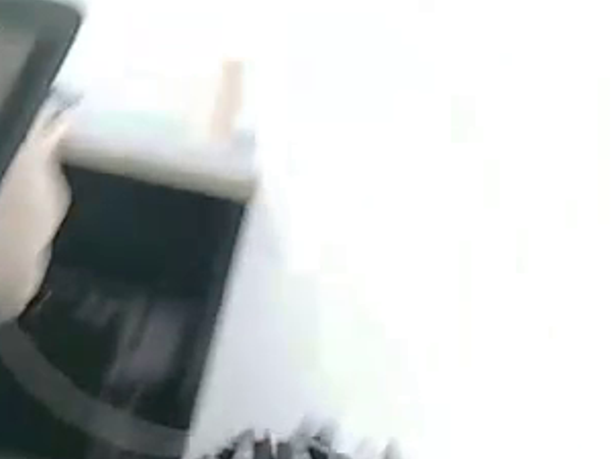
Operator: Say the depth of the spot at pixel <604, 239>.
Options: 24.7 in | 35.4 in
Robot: 24.7 in
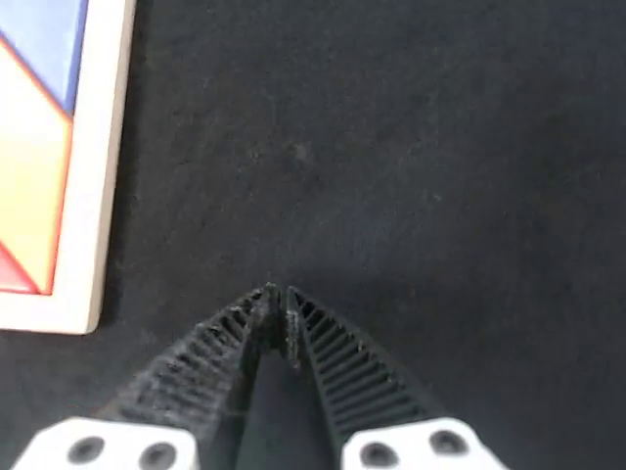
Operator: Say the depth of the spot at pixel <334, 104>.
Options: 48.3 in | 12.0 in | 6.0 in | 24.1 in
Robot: 6.0 in
